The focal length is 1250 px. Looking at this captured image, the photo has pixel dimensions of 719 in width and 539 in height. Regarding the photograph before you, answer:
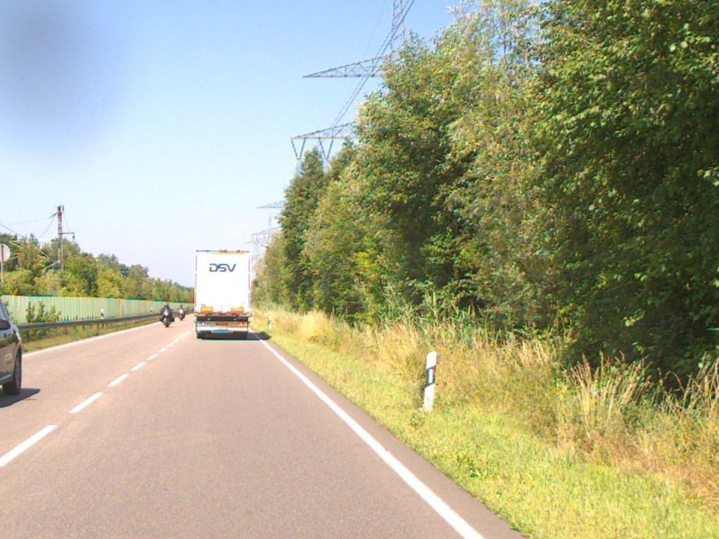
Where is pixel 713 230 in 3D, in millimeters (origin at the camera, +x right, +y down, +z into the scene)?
(4348, -457, 15828)

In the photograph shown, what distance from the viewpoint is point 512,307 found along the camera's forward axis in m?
28.6

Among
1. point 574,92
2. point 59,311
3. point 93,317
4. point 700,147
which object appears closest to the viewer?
point 700,147

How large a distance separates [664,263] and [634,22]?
3142 millimetres

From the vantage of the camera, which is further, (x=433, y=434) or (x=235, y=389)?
(x=235, y=389)

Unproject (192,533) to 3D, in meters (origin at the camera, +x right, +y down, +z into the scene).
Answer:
(-1.13, 1.71, 8.38)

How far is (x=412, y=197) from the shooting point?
35514mm

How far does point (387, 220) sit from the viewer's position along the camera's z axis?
39431 mm

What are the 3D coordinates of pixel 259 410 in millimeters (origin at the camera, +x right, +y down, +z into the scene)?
(-1475, 1982, 18331)

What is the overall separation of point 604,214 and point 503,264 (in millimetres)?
8500

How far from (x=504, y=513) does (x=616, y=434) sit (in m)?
4.23

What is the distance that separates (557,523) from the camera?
855cm

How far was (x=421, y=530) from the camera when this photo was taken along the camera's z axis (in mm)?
8649

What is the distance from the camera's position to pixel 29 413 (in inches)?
671

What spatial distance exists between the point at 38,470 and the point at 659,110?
9115mm

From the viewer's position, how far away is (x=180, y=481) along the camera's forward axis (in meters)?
10.8

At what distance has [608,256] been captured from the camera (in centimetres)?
1816

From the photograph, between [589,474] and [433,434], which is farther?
[433,434]

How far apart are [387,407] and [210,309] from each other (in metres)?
38.9

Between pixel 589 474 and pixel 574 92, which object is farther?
pixel 574 92

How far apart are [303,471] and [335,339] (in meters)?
32.6

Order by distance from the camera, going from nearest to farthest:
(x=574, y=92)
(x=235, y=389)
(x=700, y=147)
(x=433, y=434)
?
1. (x=433, y=434)
2. (x=700, y=147)
3. (x=574, y=92)
4. (x=235, y=389)

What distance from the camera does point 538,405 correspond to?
16.5 metres
